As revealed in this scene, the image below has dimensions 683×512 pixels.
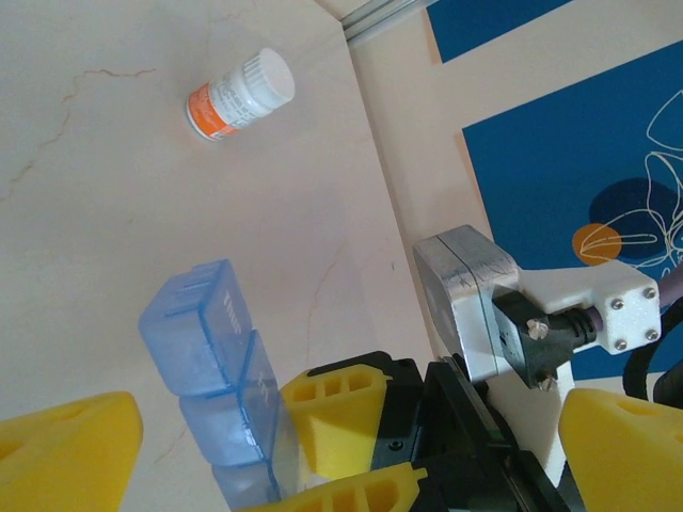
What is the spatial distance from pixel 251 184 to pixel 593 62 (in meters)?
0.515

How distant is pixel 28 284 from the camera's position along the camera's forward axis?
212 mm

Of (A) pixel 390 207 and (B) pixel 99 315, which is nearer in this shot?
(B) pixel 99 315

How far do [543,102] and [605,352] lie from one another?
37.1 cm

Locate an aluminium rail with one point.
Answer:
[384, 16]

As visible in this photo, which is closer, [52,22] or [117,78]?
[52,22]

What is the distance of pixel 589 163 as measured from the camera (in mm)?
588

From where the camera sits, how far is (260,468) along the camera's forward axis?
125 mm

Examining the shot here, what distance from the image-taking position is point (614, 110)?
57.0 centimetres

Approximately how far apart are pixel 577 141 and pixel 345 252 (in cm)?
37.9

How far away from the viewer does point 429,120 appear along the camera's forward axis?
688 millimetres

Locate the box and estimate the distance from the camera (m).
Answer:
[208, 373], 0.109 m

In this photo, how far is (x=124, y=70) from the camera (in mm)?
296

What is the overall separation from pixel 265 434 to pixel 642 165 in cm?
63.2

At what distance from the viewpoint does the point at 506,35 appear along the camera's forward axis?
2.051ft

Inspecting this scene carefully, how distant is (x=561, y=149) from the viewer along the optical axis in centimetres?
60.3

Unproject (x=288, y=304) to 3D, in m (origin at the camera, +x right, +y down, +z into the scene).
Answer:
(-0.049, 0.045, 0.385)

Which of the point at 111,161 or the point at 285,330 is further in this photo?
the point at 285,330

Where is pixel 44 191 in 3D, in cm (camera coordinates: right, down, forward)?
(-16.5, -3.5, 23.0)

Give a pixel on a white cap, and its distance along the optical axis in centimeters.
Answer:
(273, 77), 30.8 centimeters
